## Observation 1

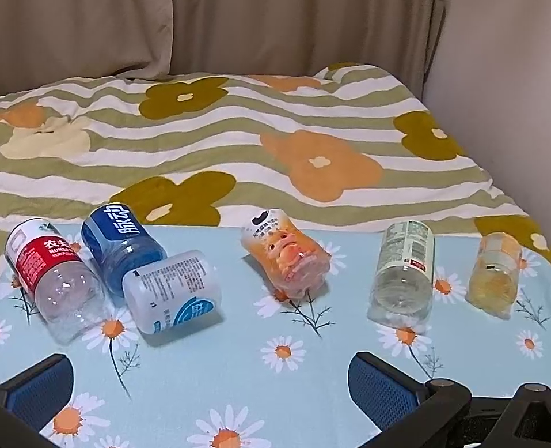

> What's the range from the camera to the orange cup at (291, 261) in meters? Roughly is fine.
0.39m.
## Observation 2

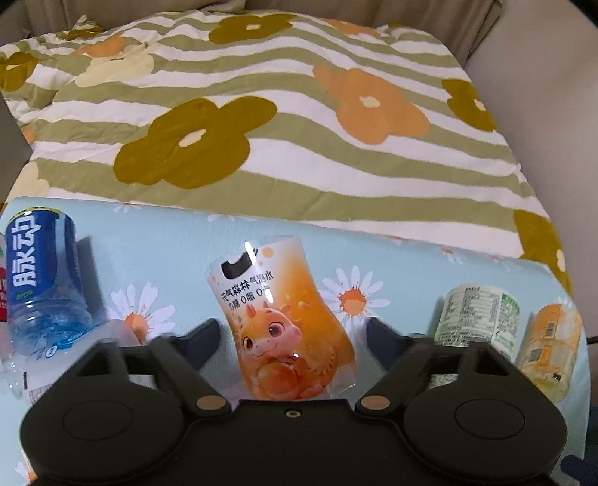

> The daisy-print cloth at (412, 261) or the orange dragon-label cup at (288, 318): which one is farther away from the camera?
The daisy-print cloth.
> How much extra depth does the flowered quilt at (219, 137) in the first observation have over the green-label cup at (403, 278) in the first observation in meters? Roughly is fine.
0.56m.
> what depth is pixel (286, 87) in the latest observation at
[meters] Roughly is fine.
0.47m.
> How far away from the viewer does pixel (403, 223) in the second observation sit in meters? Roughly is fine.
0.38m.
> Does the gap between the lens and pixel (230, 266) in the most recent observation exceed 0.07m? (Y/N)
Y.
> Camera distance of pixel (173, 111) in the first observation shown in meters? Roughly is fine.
1.13m.
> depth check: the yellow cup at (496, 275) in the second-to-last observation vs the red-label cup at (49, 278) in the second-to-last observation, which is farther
The yellow cup.
